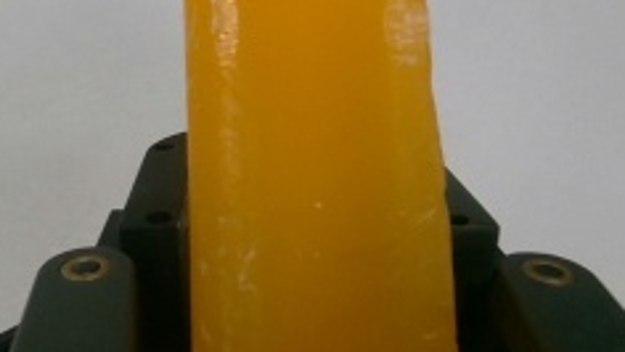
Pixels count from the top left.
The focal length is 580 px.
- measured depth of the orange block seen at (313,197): 7.2 cm
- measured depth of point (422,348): 7.1 cm
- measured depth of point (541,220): 22.3 cm
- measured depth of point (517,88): 24.2 cm
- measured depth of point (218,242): 7.0 cm
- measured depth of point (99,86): 19.7 cm
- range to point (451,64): 23.8 cm
